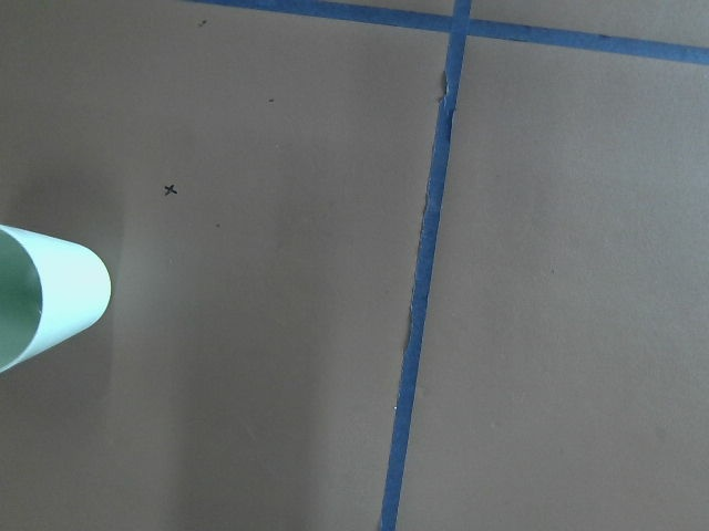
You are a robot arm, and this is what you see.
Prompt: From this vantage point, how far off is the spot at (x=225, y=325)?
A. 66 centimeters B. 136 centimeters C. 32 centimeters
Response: C.

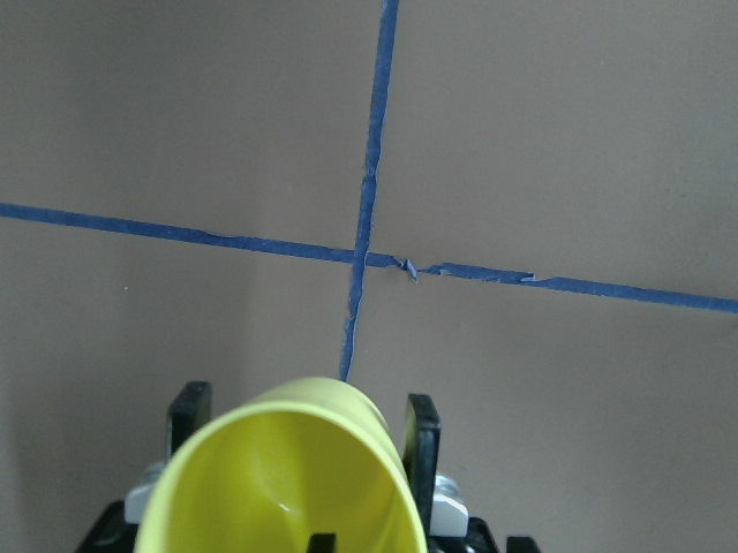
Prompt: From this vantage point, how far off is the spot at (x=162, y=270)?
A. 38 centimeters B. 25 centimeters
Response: A.

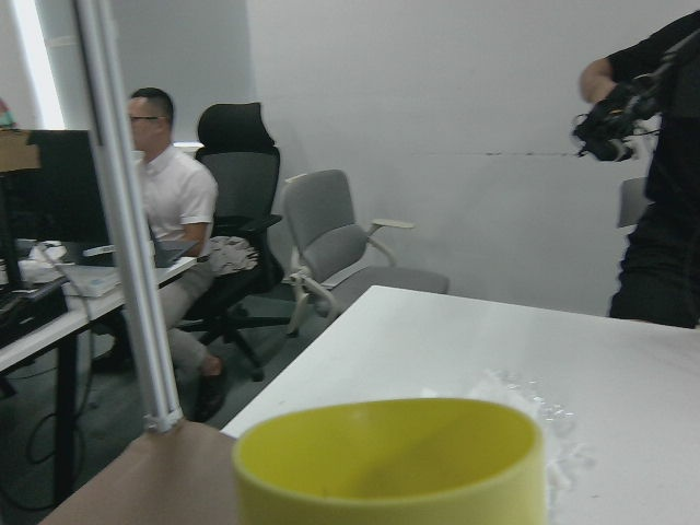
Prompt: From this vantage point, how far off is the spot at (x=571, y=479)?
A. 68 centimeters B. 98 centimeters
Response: A.

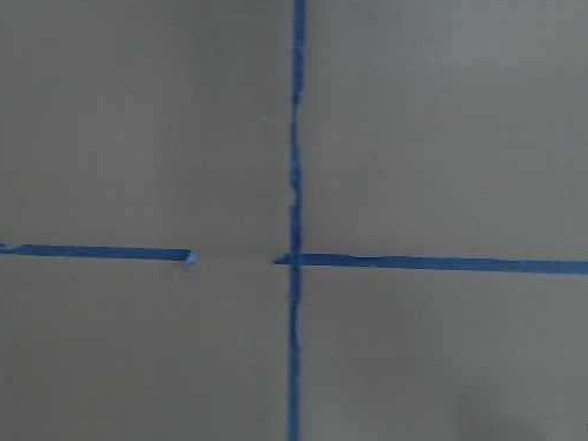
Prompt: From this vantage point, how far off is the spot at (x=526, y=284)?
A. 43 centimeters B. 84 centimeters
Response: A.

